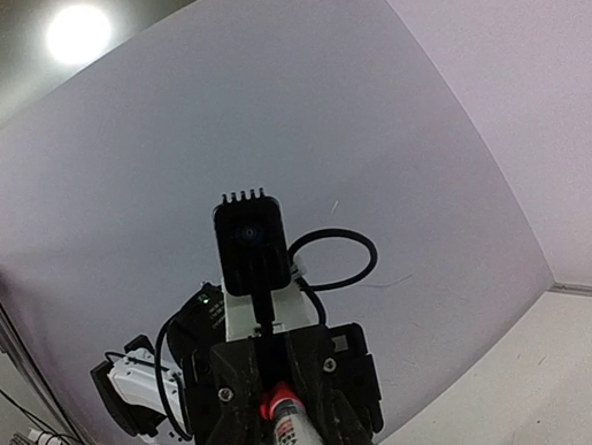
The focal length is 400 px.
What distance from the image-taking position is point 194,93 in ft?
2.352

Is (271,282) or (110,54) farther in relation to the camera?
(110,54)

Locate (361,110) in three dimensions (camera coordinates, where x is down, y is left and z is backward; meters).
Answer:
(-0.224, -0.133, -0.771)

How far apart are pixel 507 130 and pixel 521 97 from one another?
100 mm

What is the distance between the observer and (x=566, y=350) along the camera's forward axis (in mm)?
595

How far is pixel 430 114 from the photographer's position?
2.618ft

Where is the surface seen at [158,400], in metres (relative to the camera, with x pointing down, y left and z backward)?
(0.190, 0.144, -0.374)

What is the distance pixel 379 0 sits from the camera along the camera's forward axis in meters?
0.797

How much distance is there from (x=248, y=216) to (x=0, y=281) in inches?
28.20

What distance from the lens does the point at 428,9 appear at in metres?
0.700

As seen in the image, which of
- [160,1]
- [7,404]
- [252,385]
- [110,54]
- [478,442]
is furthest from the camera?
[160,1]

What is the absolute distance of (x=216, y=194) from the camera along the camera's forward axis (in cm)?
71.5

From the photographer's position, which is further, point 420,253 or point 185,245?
point 420,253

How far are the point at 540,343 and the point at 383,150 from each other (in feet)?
1.677

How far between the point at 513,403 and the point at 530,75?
0.575 meters

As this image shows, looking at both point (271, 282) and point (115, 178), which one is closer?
point (271, 282)

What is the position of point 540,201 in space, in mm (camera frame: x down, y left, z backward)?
(-41, -531, -748)

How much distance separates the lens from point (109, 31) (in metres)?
1.090

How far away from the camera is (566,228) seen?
71.4 centimetres

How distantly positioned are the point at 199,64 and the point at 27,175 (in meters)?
0.410

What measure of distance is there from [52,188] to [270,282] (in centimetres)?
65.0

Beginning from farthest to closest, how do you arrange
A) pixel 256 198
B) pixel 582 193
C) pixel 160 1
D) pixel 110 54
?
pixel 160 1, pixel 110 54, pixel 582 193, pixel 256 198

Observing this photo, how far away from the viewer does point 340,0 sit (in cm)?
78.0
